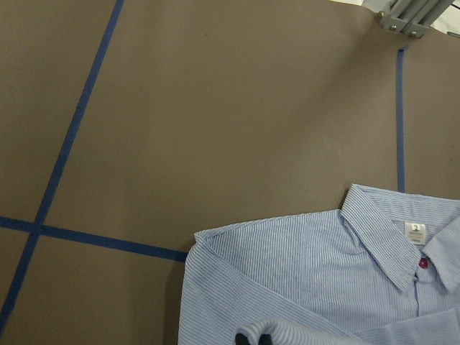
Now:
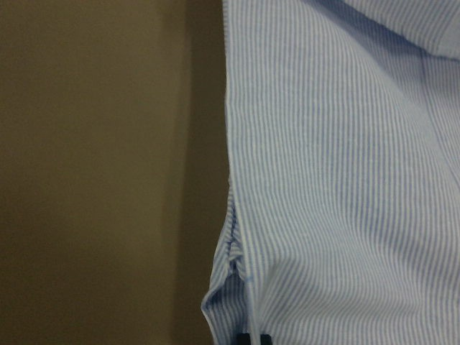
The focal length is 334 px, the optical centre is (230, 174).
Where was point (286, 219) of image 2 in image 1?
out of view
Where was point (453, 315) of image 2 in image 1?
out of view
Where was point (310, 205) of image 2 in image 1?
out of view
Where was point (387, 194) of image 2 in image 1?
out of view
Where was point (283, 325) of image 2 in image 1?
out of view
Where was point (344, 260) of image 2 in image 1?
out of view
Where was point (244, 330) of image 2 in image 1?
out of view
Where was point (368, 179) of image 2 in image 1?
out of view
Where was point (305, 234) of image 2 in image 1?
out of view
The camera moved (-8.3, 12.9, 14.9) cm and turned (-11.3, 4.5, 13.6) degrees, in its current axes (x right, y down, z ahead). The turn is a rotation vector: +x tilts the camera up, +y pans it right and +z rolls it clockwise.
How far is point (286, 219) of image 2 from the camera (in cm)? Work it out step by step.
Same point in image 1: out of view, so can't triangulate
Depth by eye ≈ 16.2 cm
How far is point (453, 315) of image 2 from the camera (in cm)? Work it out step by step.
Same point in image 1: out of view, so can't triangulate
Depth by eye ≈ 18.2 cm
